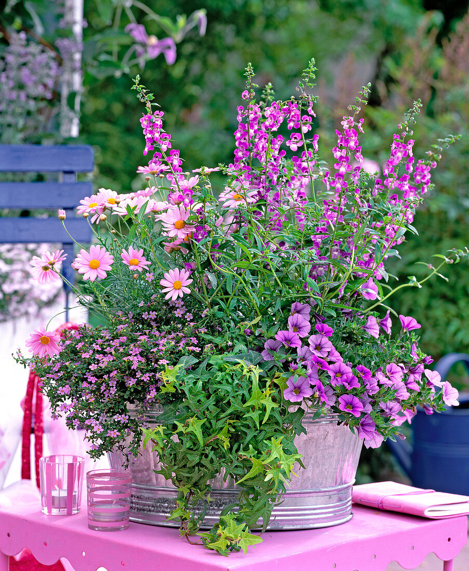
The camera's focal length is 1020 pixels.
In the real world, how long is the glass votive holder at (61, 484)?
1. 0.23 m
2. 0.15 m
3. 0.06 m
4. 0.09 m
4.
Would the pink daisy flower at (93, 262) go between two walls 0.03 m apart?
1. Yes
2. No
2.
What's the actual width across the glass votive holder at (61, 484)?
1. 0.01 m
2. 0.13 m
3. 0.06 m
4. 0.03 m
3.
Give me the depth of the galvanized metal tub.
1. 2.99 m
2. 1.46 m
2.
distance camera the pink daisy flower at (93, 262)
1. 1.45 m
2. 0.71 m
1.
